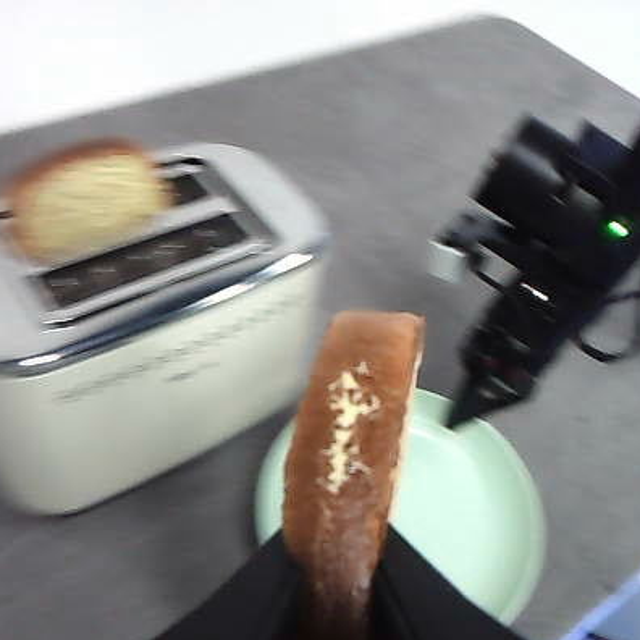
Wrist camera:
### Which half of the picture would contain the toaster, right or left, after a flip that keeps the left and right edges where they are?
Left

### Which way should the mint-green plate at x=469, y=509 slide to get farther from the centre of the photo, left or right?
Right

